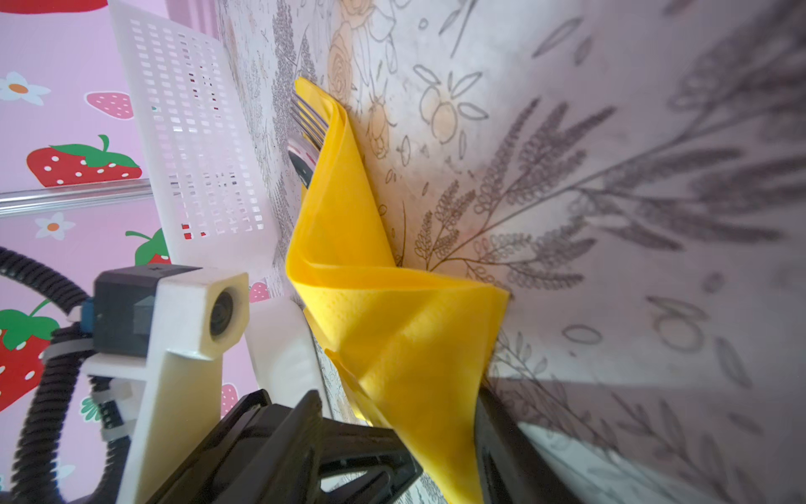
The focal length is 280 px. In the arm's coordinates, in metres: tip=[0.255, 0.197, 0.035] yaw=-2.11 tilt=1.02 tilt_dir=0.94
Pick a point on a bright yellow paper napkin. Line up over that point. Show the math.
Bright yellow paper napkin: at (404, 328)
Going straight down, the gripper lands at: (402, 402)
Offset right in the picture ≈ -0.002 m
Offset up in the picture ≈ 0.027 m
Picture right, in the arm's axes = (cos(yaw), sin(yaw)) = (cos(-2.11), sin(-2.11)) = (-0.513, -0.858)
Picture up, in the arm's axes = (-sin(yaw), cos(yaw)) = (0.858, -0.513)
Move = offset right * picture right + offset up * picture up = -0.002 * (-0.513, -0.858) + 0.027 * (0.858, -0.513) = (0.024, -0.012) m
Goal = tip + move = (0.255, 0.197) + (0.024, -0.012) = (0.279, 0.185) m
Distance to move = sqrt(0.024^2 + (-0.012)^2) = 0.027 m
Already lined up (within 0.02 m)? 0.027 >= 0.02, so no
